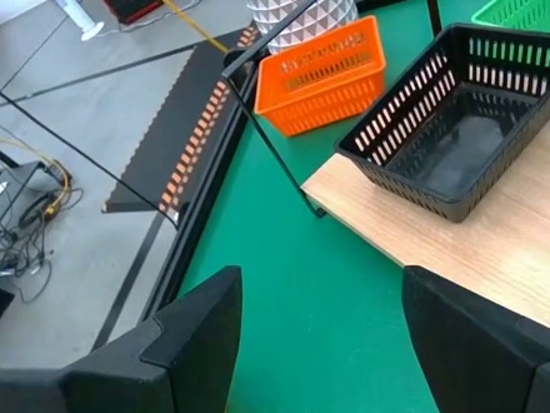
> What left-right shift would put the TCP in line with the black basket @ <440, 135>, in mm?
126 mm right.
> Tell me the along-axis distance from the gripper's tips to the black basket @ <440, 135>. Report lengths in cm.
26.1 cm.
